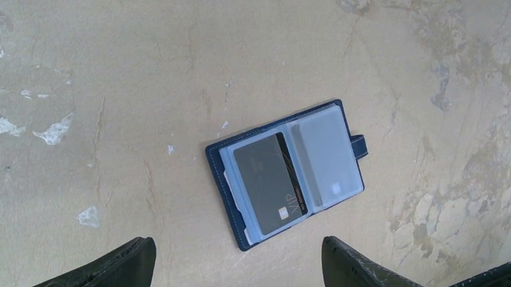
**How much more must the gripper move forward for its fingers to be level with the dark VIP card in inches?**
Around 5.7 inches

**Relative to my fingertips, how far to the side is the dark VIP card in inches?**
0.7 inches to the right

